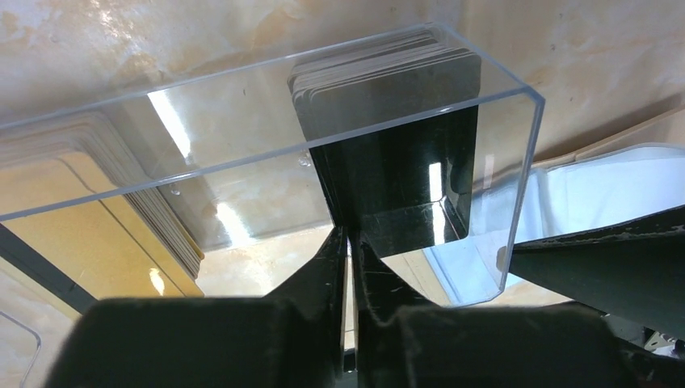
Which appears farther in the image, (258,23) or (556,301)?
(556,301)

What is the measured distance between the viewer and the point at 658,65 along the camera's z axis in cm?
15.5

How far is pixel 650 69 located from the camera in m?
0.16

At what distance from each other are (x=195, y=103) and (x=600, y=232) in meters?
0.15

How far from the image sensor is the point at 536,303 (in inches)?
11.22

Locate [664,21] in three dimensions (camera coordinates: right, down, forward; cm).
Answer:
(12.9, -7.1, 14.2)

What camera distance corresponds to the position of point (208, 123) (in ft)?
0.47

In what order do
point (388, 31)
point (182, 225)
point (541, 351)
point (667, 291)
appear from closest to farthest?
point (541, 351), point (667, 291), point (388, 31), point (182, 225)

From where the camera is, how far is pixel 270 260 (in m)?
0.20

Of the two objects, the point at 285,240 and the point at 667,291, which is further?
the point at 285,240

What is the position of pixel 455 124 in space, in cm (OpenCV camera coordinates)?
(3.6, -2.3, 11.6)

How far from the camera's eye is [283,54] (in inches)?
5.11

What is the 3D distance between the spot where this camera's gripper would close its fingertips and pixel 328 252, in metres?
0.04

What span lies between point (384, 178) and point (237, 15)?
7.6 cm

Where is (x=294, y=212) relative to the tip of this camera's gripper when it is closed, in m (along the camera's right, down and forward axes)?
(-0.028, -0.009, 0.034)

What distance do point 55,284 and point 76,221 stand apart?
0.04m

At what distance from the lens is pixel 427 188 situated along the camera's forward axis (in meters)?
0.13

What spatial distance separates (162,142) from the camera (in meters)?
0.15

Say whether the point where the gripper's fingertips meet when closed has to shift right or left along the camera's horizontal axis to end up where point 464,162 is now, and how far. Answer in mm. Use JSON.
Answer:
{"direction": "right", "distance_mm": 42}

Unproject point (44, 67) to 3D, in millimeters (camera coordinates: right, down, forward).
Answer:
(-107, -44, 121)

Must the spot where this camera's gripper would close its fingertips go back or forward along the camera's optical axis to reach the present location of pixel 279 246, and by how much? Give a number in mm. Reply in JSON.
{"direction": "forward", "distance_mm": 49}

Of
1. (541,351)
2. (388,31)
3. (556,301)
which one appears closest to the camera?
(541,351)

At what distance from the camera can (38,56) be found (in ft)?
0.39

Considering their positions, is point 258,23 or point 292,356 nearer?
point 292,356

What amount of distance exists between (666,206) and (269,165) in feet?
0.68

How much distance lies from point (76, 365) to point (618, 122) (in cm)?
22.0

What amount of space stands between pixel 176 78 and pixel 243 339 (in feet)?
0.41
